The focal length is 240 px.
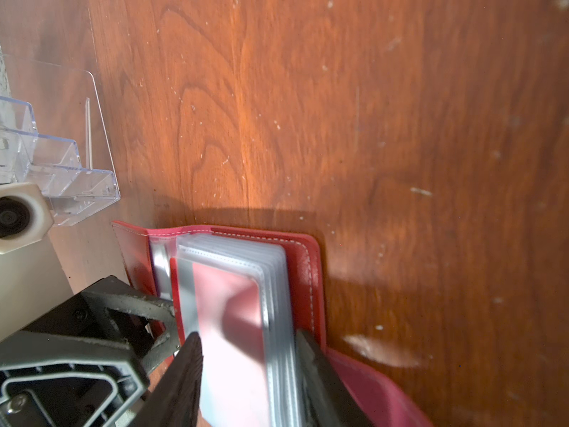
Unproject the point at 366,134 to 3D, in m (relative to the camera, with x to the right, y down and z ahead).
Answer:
(0.024, -0.022, 0.076)

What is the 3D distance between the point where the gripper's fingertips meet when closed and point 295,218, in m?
0.050

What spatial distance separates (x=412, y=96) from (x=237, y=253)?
0.232 ft

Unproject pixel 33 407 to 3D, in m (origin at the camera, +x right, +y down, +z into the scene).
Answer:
(-0.114, 0.083, 0.094)

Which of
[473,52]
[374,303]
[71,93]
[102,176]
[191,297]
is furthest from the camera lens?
[71,93]

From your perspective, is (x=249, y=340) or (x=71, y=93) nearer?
(x=249, y=340)

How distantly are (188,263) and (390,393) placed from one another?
8.5 cm

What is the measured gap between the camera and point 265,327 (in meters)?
0.086

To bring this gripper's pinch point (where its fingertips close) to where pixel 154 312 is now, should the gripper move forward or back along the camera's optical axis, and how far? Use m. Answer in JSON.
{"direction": "forward", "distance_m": 0.025}

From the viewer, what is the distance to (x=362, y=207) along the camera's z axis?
0.081 meters

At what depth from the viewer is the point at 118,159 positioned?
0.176 meters

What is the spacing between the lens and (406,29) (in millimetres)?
66

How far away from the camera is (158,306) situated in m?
0.118

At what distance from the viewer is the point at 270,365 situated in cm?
8.8

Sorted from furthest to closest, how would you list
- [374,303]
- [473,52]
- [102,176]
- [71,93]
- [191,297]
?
[71,93] → [102,176] → [191,297] → [374,303] → [473,52]

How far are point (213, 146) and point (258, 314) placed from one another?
7.5 centimetres

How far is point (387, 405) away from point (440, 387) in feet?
0.061

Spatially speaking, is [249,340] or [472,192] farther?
[249,340]

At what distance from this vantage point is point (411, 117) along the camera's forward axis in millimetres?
70

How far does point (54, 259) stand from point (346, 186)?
0.591 feet

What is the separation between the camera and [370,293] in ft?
0.278

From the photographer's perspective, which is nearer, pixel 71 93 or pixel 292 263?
pixel 292 263

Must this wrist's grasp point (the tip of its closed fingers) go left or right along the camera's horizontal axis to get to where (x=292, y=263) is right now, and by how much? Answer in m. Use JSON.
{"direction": "right", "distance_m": 0.018}

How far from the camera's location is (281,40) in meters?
0.085

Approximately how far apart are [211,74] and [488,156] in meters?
0.102

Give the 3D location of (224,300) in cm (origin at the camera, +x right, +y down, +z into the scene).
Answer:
(-2.4, 3.2, 9.3)

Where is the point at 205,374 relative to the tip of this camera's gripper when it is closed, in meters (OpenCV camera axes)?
(-0.022, 0.023, 0.016)
